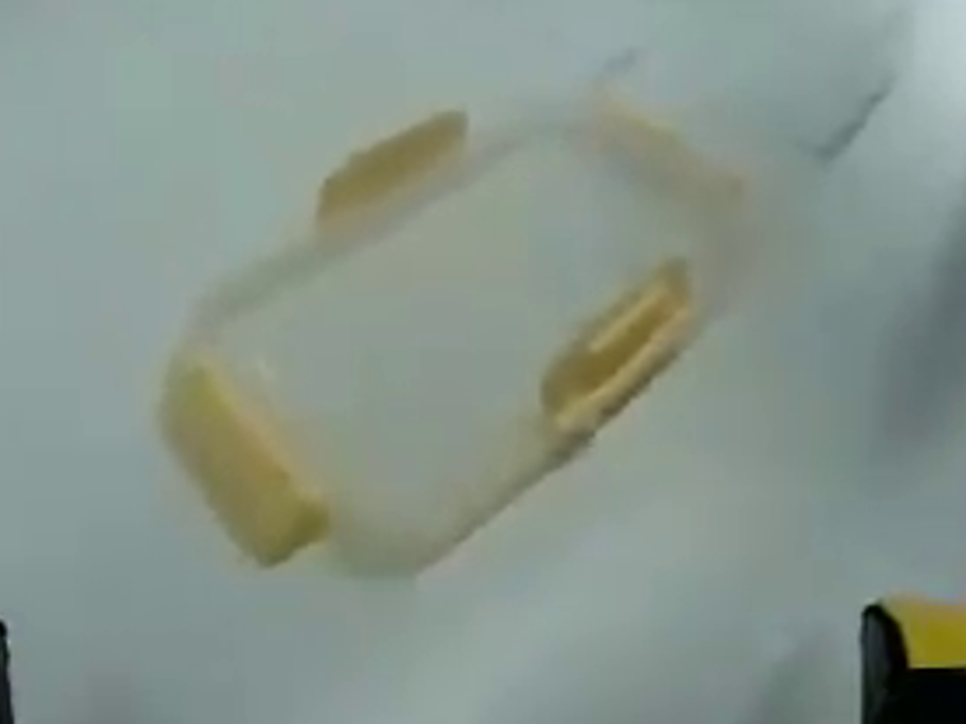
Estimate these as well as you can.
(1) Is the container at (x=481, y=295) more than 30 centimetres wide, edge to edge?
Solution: No.
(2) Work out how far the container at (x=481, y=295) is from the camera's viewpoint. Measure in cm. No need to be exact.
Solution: 23
